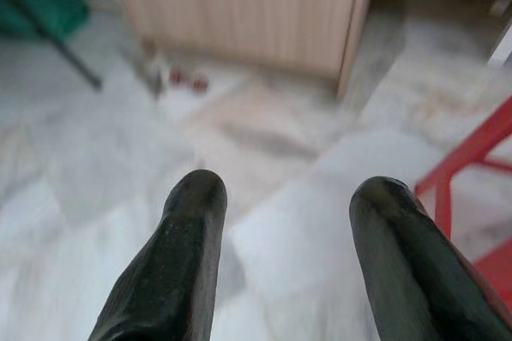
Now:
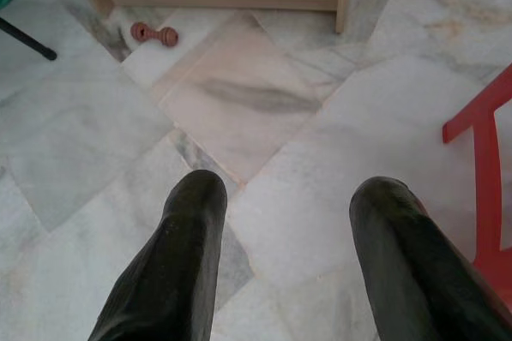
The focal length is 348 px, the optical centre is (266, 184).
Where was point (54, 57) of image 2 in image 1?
[100, 87]
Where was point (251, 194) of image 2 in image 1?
[253, 219]
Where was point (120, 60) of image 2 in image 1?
[156, 97]
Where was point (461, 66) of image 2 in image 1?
[433, 140]
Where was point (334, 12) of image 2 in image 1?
[336, 85]
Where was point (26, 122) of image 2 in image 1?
[66, 135]
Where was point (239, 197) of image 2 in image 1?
[242, 220]
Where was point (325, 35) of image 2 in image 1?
[327, 102]
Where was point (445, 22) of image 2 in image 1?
[423, 105]
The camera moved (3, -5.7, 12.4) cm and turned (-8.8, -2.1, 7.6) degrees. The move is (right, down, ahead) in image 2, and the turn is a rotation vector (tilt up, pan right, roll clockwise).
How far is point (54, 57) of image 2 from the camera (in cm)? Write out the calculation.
In image 1: (100, 87)
Lens distortion: small
With the camera's turn undone = (100, 87) rotated by (8.8, 2.1, -7.6) degrees = (92, 52)
Disparity in x = 92 - 54 = 38 px
Pixels from centre = 92 - 266 = -174 px
Depth = (focal length × move right - pixels from centre × move ahead) / disparity = (348 × 3 - (-174) × 12.4) / 38 = (1044 - (-2157.6)) / 38 = 3201.6 / 38 = 84.3 cm
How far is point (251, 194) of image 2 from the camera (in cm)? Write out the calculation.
In image 1: (253, 219)
Lens distortion: small
With the camera's turn undone = (253, 219) rotated by (8.8, 2.1, -7.6) degrees = (267, 166)
Disparity in y = 166 - 194 = -28 px
Pixels from centre = 166 - 184 = -18 px
Depth = (focal length × move down - pixels from centre × move ahead) / disparity = (348 × (-5.7) - (-18) × 12.4) / (-28) = (-1983.6 - (-223.2)) / (-28) = -1760.4 / (-28) = 62.9 cm
